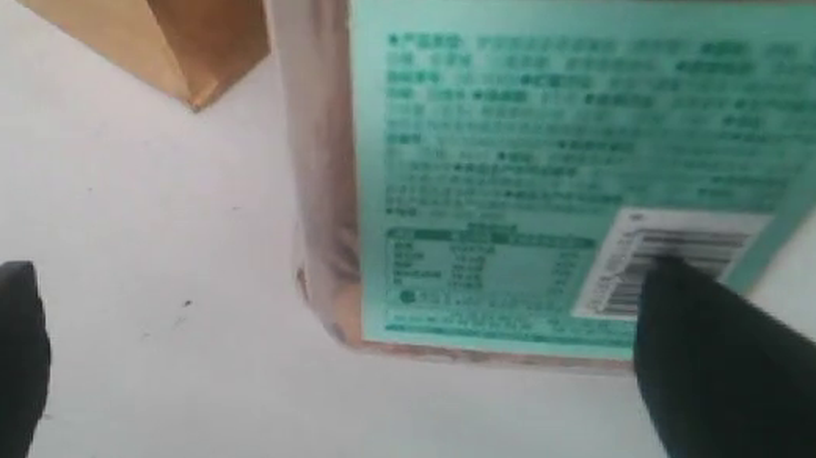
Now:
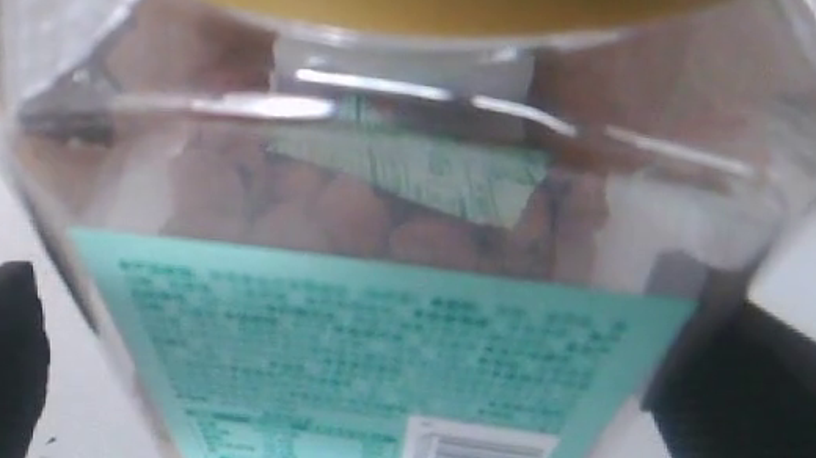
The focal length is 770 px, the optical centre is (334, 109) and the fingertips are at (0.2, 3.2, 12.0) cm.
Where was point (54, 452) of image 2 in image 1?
[189, 315]
